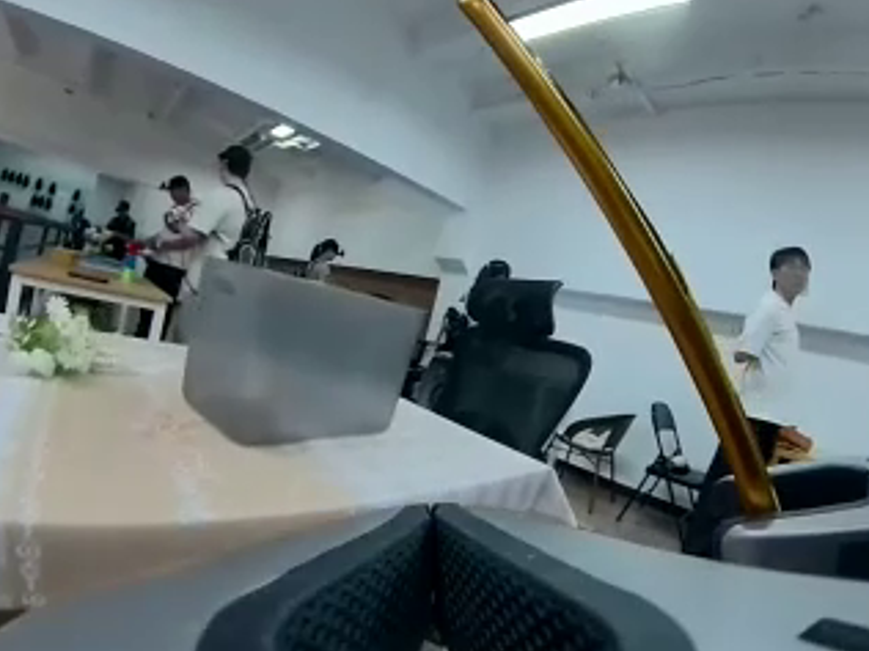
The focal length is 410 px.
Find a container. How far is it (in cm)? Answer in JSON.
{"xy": [295, 358], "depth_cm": 61.4}
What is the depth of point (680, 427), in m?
2.90
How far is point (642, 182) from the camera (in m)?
3.44
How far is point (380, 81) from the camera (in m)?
3.65
